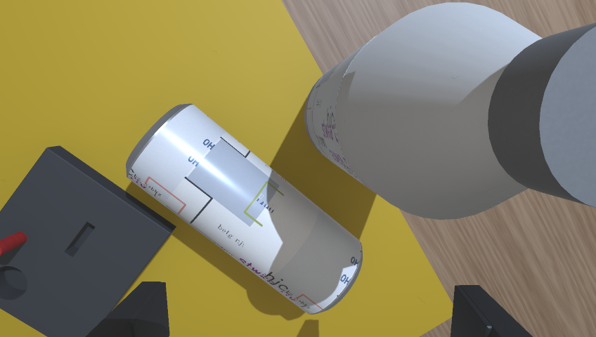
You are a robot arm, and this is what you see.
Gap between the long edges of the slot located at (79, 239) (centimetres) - 0.6 centimetres
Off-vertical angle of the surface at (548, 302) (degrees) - 90 deg
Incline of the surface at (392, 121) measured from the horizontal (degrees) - 62 deg
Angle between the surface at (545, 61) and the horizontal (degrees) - 90 deg
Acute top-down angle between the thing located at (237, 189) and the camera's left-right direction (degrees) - 40 deg
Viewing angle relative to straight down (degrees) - 9 deg
